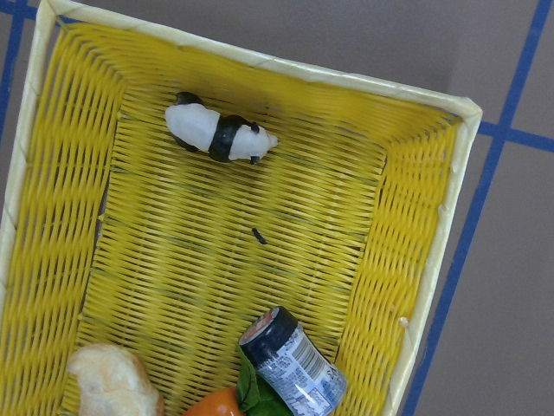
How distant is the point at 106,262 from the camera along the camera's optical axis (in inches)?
13.06

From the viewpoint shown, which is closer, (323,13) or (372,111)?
(372,111)

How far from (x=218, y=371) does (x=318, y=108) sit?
9.00 inches

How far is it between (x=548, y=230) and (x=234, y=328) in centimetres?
26.7

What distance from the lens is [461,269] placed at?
0.327 meters

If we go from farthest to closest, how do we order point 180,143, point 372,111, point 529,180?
point 529,180 > point 180,143 > point 372,111

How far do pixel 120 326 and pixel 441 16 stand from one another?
35.8cm

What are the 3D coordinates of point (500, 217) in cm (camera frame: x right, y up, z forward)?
(18.0, -0.8, 32.1)

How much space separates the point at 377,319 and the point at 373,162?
4.63 inches

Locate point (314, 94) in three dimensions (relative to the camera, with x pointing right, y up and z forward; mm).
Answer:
(25, 74, 265)

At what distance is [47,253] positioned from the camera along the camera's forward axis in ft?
0.977

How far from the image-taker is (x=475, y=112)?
23.8 cm

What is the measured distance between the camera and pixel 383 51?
12.22 inches

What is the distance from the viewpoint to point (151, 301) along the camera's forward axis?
1.096 ft

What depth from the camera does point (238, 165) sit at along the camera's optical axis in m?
0.318

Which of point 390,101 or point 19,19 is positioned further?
point 19,19

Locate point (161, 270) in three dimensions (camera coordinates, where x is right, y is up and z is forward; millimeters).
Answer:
(-96, -53, 330)

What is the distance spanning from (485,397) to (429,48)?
29.1 centimetres

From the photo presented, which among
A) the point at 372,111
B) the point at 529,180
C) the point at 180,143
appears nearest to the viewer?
the point at 372,111

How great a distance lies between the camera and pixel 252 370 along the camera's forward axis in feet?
0.972

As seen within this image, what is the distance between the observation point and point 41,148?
0.275 meters

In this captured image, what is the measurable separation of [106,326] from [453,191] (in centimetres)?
29.0

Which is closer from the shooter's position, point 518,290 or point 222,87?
point 222,87
